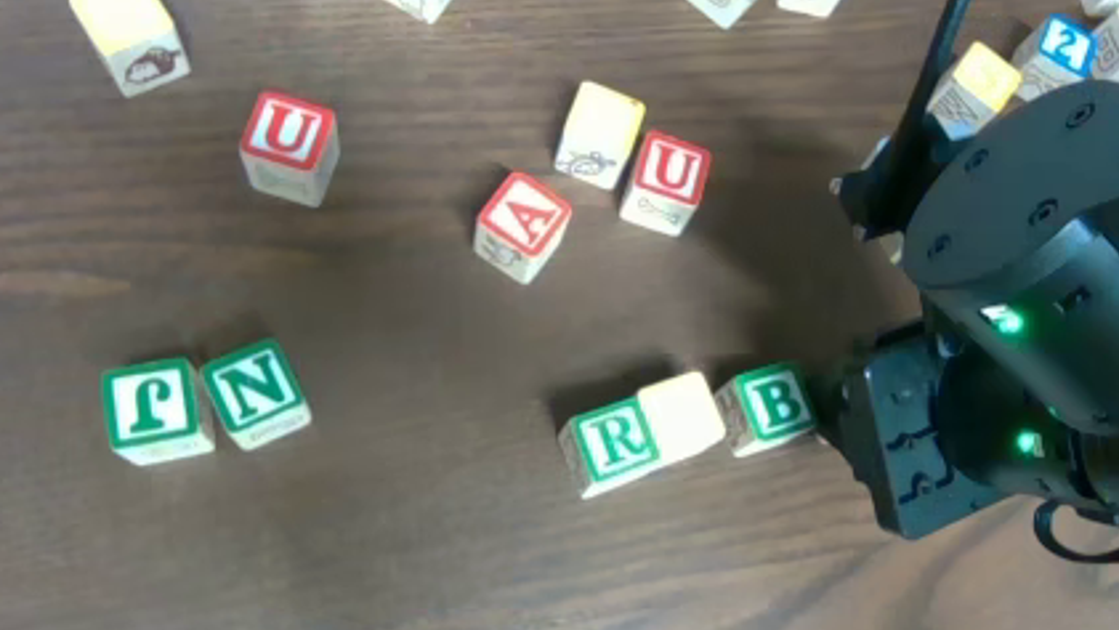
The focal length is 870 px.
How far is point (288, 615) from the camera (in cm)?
32.8
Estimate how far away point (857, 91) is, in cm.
44.8
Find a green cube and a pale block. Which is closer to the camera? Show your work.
Green cube: pixel (253, 389), depth ≈ 31.6 cm
Pale block: pixel (607, 115), depth ≈ 37.6 cm
Compare the depths: 31.6 < 37.6
Closer: green cube
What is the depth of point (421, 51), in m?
0.40
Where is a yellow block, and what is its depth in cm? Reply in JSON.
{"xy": [123, 11], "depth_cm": 34.2}
